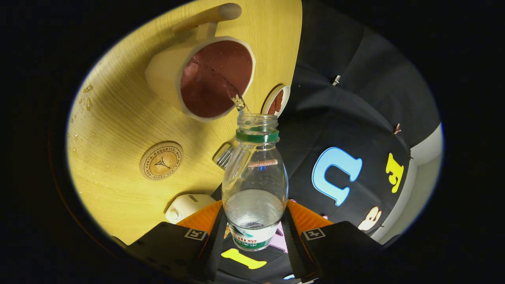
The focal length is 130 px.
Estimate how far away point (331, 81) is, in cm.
68.9
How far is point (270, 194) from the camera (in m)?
0.094
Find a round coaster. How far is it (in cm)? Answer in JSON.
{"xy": [162, 157], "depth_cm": 19.2}
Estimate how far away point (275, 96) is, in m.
0.420
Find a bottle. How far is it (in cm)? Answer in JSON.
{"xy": [255, 182], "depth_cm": 9.3}
